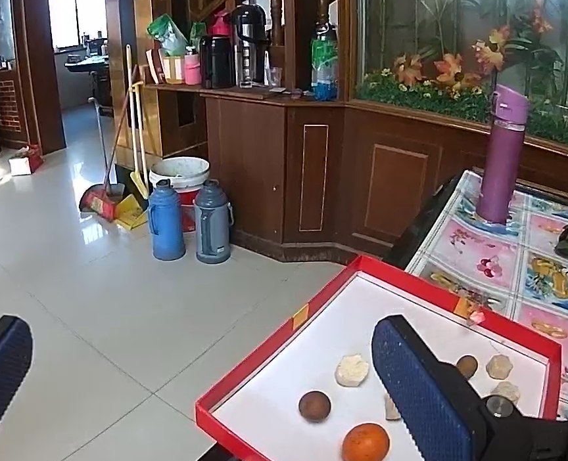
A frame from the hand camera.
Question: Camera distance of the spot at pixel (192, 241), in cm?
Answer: 192.4 centimeters.

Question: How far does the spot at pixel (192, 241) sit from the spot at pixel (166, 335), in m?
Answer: 0.629 meters.

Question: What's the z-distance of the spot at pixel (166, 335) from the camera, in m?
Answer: 1.388 meters.

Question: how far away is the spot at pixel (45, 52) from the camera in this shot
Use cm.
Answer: 279.2 centimeters.

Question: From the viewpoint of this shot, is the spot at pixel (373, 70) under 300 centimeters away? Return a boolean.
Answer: True

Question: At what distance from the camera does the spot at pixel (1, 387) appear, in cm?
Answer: 7.5 centimeters.

